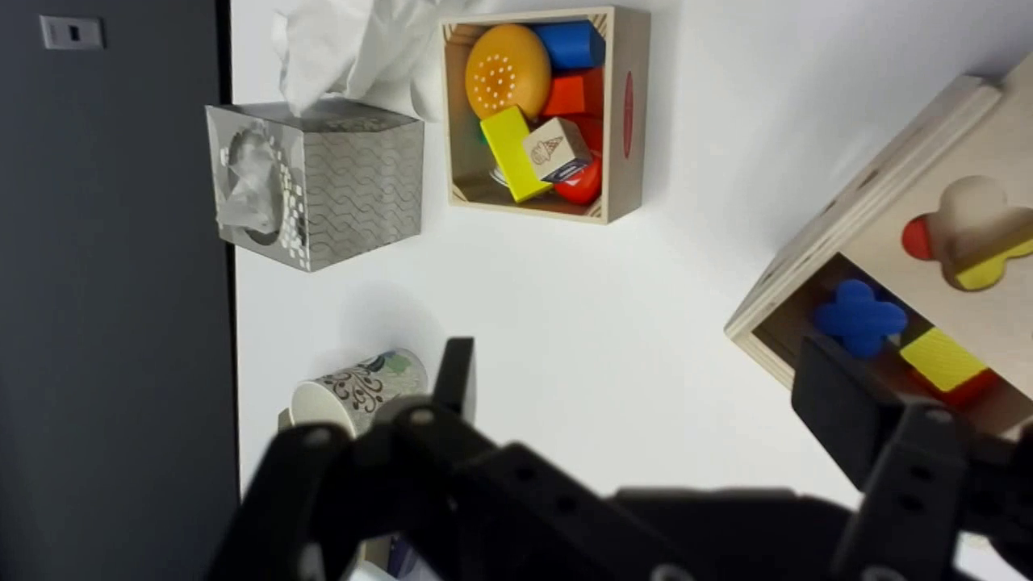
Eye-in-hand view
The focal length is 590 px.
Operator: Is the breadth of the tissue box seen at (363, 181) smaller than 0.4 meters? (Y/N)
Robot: Y
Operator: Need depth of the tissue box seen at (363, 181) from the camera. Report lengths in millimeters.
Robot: 467 millimeters
